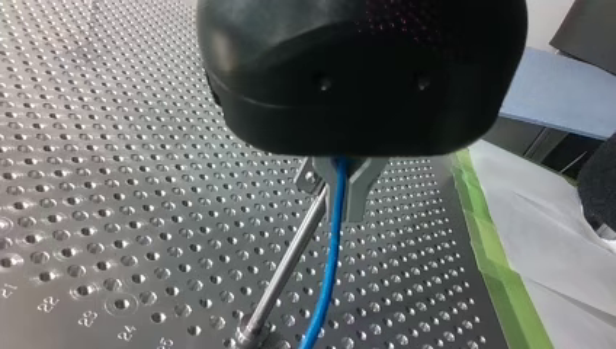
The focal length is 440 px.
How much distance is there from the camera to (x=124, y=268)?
25.1 centimetres

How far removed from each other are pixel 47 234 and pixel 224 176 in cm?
14.4

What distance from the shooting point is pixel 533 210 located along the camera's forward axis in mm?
636

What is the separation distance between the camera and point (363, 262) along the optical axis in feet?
1.140

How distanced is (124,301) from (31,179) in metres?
0.108

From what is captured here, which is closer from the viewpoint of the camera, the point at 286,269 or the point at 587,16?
the point at 286,269

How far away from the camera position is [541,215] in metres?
0.632

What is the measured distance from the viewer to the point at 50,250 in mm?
240

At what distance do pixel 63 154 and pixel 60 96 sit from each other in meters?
0.086

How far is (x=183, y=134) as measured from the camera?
39.3 centimetres

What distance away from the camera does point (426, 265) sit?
381 mm

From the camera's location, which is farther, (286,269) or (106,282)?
(106,282)

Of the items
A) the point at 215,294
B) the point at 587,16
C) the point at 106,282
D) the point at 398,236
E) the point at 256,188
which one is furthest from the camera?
the point at 587,16

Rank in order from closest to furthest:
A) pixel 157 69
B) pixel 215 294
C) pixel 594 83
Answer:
pixel 215 294 → pixel 157 69 → pixel 594 83

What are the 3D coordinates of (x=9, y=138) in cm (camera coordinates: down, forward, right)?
(-3.3, 29.7, -20.4)

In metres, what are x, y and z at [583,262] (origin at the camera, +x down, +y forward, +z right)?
(0.093, 0.558, 0.341)

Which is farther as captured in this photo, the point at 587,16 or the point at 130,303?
the point at 587,16

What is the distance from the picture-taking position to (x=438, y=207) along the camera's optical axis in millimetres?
487

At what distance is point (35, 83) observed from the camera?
361mm

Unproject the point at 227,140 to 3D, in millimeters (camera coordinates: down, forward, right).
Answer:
(-45, 416, -81)

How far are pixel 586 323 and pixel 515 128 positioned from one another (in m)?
0.946

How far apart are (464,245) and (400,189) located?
0.088 m

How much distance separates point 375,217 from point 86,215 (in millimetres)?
242
